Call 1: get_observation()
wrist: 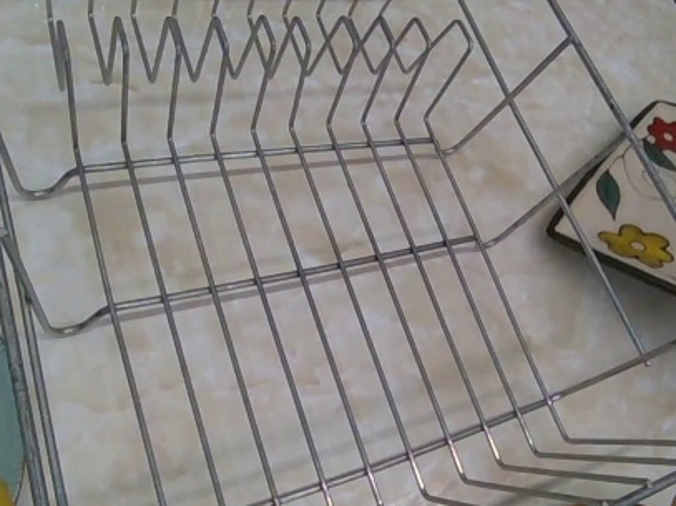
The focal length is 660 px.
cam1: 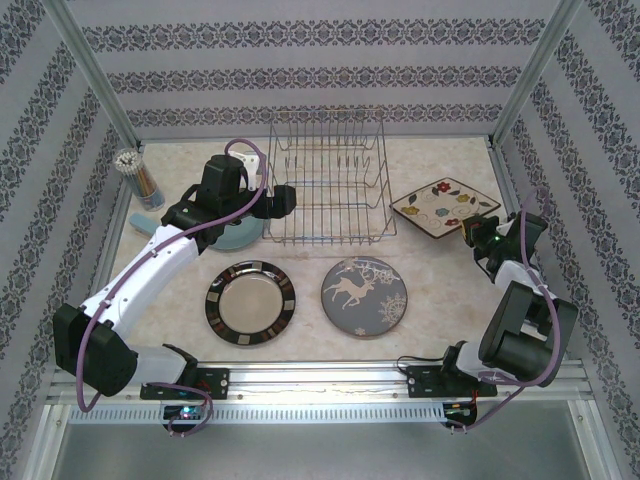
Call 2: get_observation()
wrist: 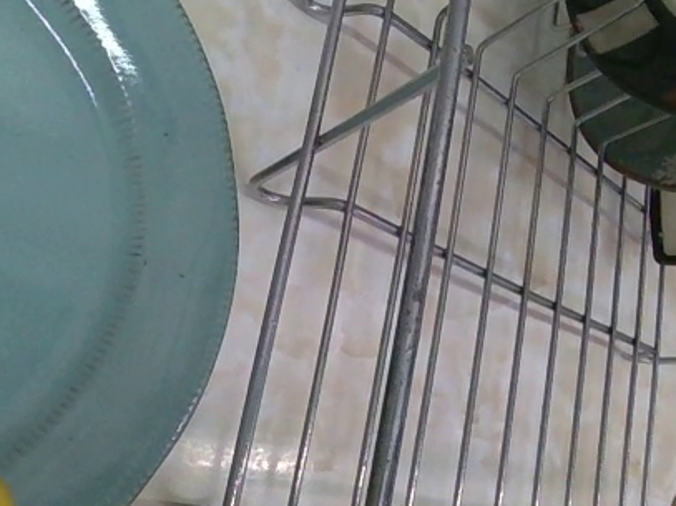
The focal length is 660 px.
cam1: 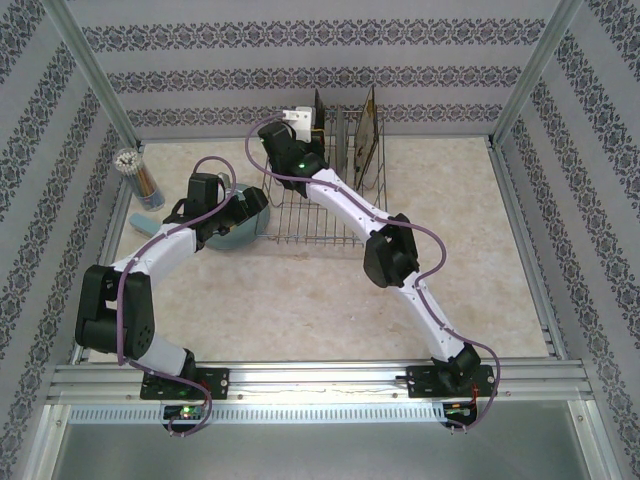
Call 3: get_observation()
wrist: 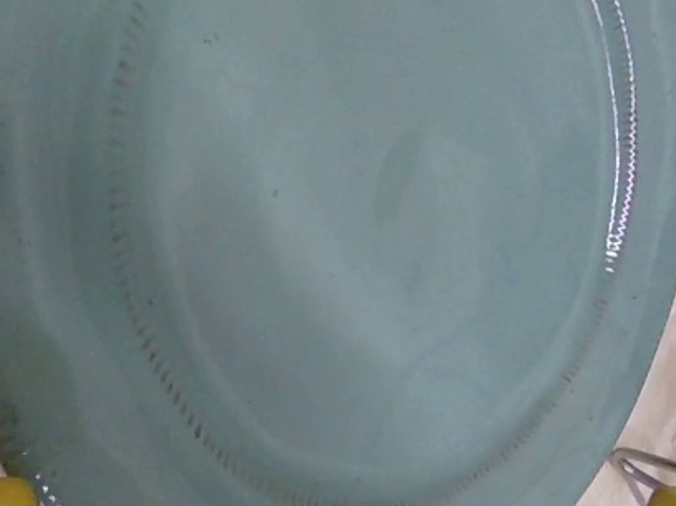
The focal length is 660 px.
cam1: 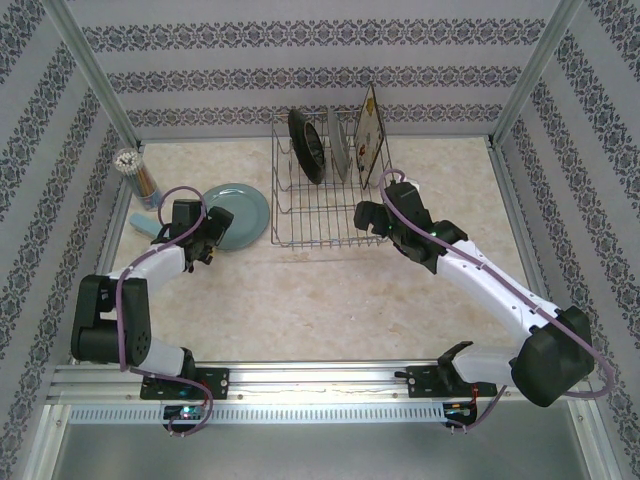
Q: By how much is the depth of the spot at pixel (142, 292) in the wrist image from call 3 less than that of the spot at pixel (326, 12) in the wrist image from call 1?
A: 38.5 cm
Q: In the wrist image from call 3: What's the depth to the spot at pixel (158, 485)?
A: about 11.7 cm
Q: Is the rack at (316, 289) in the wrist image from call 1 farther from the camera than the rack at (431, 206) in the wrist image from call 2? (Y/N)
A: Y
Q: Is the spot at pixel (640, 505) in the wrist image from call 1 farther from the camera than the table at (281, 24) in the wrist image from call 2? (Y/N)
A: Y
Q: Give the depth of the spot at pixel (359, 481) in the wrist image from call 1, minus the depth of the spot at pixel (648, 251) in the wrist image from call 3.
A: 13.1 cm
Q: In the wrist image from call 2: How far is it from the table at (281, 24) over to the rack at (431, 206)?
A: about 15.4 cm
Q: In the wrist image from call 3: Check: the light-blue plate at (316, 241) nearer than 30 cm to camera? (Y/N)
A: Y
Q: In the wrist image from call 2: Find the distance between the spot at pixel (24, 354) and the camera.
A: about 17.0 cm
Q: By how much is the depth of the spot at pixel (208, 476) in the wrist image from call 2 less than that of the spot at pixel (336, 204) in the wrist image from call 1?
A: 21.6 cm
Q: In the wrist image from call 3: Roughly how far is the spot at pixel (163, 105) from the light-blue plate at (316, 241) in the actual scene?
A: about 4.7 cm
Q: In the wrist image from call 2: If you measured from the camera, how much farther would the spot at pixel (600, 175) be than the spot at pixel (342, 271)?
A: about 12.3 cm
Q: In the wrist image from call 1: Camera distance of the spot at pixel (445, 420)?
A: about 38.2 cm
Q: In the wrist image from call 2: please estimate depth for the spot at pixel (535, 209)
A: about 33.8 cm
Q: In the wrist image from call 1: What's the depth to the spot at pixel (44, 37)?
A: about 40.7 cm
